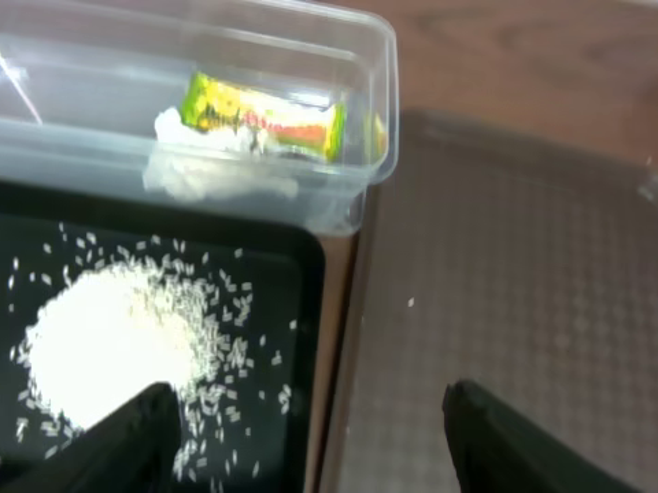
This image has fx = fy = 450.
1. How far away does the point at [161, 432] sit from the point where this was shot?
9.0 centimeters
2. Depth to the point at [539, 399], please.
34.0 centimeters
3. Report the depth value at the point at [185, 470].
27.7 centimeters
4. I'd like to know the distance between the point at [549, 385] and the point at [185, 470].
27.0 centimeters
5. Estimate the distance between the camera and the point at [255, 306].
32.3 centimeters
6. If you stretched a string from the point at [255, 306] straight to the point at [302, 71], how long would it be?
18.9 centimeters
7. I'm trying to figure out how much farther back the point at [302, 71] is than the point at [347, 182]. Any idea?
9.2 centimeters
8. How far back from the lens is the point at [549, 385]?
34.6 centimeters
